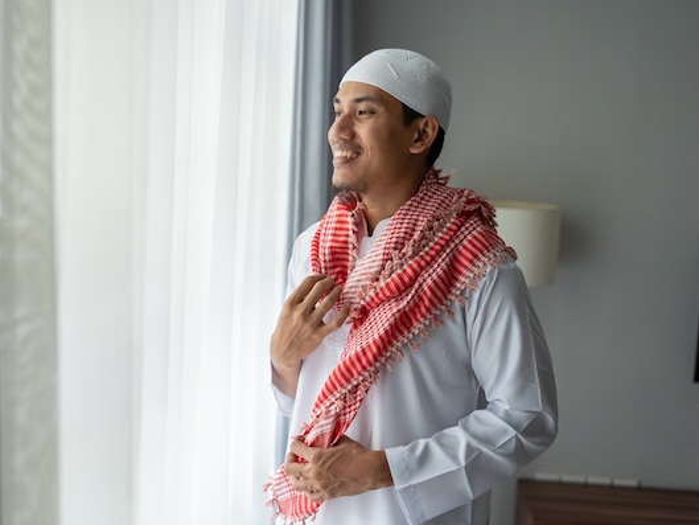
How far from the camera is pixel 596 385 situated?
3149 mm

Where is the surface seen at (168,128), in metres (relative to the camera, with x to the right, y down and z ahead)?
(-0.27, -0.20, 1.17)

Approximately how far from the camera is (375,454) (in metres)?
1.39

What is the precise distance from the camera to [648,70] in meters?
3.05

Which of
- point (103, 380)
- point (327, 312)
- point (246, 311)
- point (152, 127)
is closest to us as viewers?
point (103, 380)

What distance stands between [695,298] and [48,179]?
9.52ft

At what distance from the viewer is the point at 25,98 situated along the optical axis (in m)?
0.68

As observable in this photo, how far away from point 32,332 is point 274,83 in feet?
4.98

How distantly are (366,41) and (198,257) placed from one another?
73.7 inches

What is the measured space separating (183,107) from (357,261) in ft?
1.49

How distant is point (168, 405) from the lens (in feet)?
4.29

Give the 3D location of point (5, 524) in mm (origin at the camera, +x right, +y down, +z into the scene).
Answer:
(-295, 225, 672)

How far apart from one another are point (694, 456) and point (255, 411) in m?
1.97

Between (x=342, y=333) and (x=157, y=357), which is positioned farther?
(x=342, y=333)

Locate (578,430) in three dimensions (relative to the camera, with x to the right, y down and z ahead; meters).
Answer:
(0.91, 0.67, 3.16)

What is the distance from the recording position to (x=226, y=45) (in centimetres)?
163

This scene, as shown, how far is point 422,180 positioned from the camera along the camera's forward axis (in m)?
1.61

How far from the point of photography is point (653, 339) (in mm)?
3122

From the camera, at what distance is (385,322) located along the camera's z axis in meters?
1.44

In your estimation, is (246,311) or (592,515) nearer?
(246,311)

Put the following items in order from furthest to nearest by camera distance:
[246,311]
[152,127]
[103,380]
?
[246,311]
[152,127]
[103,380]

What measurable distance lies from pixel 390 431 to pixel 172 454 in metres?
0.40

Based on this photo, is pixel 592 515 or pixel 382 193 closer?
pixel 382 193
